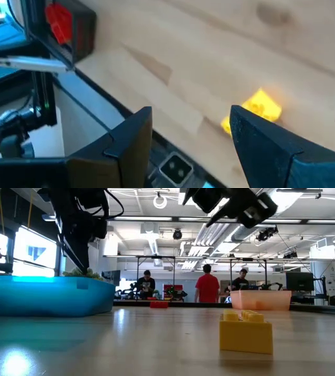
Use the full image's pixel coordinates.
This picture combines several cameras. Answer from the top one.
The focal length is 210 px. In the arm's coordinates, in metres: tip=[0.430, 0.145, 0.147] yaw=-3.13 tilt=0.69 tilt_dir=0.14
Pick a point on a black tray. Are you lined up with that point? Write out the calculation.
Black tray: at (82, 26)
Going straight down, the gripper lands at: (276, 48)
Error right in the image: about -0.292 m
Error up in the image: about -0.008 m, ignoring height (the point only appears above the landing spot because of the viewpoint)
Image right, in the arm's axes = (cos(yaw), sin(yaw)) = (cos(-3.13), sin(-3.13)) = (-1.000, -0.012)
Image up, in the arm's axes = (-sin(yaw), cos(yaw)) = (0.012, -1.000)
Move = error right * image right + error up * image up = -0.292 * (-1.000, -0.012) + (-0.008) * (0.012, -1.000) = (0.292, 0.012) m
Goal = tip + move = (0.430, 0.145) + (0.292, 0.012) = (0.722, 0.157) m
Length of the move = sqrt(0.292^2 + 0.012^2) = 0.292 m
Lined up (within 0.02 m)? 0.292 >= 0.02, so no
